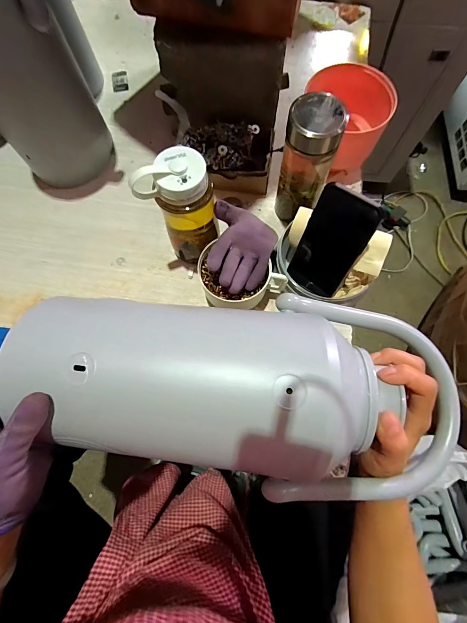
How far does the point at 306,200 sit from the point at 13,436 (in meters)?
0.48

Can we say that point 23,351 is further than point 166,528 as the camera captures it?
No

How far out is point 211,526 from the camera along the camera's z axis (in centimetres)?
53.6

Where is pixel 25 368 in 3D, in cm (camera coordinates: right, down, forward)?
(-18.2, 5.0, 26.6)

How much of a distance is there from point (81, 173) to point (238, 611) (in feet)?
2.45

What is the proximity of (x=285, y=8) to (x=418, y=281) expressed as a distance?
1135 millimetres

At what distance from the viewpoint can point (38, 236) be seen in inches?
21.82

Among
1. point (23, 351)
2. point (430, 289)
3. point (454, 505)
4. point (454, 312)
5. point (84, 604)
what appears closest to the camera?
point (23, 351)

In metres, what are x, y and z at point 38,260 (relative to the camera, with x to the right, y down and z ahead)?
(-0.344, -0.090, 0.536)

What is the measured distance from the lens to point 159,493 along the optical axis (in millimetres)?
624

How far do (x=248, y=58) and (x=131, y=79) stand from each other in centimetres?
34.8

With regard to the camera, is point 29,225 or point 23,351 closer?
point 23,351

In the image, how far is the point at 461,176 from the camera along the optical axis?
1.28 m

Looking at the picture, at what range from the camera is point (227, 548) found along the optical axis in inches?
19.38

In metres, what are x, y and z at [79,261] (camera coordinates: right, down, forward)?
(-0.275, -0.089, 0.542)

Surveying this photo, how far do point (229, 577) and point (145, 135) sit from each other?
78.7 cm

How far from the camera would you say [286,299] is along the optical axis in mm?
328

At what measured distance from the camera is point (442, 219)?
1332 mm

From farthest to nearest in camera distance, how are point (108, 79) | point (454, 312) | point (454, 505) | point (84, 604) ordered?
point (454, 312)
point (454, 505)
point (108, 79)
point (84, 604)

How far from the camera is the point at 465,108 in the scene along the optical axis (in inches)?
49.46

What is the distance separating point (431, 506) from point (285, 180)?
856 mm

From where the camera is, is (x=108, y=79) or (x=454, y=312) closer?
(x=108, y=79)

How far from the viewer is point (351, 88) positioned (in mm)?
525
